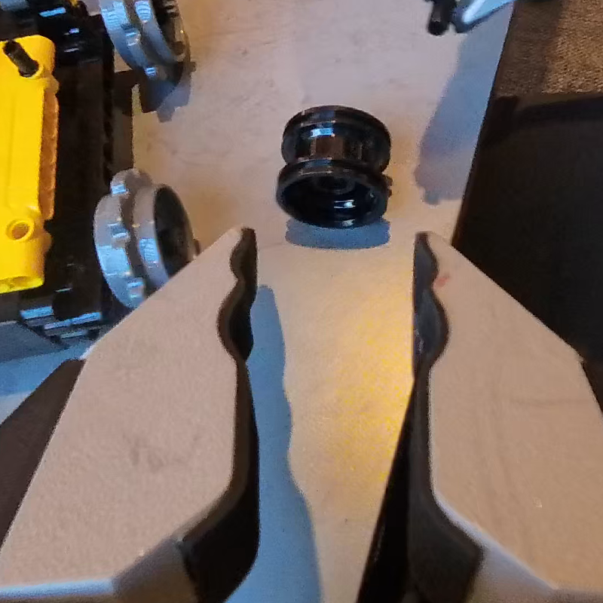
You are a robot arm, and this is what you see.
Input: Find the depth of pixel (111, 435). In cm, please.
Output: 8.3 centimeters.
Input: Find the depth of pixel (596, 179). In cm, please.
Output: 28.3 centimeters.
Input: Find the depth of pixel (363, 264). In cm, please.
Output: 17.2 centimeters.
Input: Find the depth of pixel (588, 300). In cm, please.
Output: 25.8 centimeters.
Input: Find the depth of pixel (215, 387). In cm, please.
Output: 9.0 centimeters.
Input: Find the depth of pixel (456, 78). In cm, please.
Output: 18.8 centimeters.
